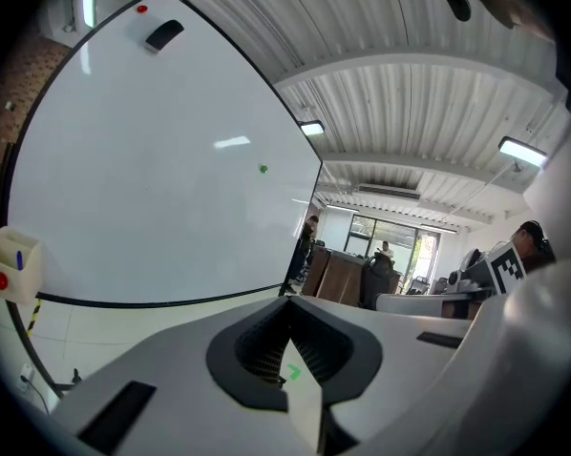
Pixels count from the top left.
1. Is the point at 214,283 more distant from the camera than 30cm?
Yes
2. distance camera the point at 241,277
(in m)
Estimated at 0.628m.
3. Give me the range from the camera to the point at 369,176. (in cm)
The camera is 305.9cm from the point at 369,176.
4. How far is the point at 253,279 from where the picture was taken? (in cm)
Depth: 70.1cm.
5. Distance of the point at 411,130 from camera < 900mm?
No
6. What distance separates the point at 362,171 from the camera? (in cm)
Looks like 292.9cm.
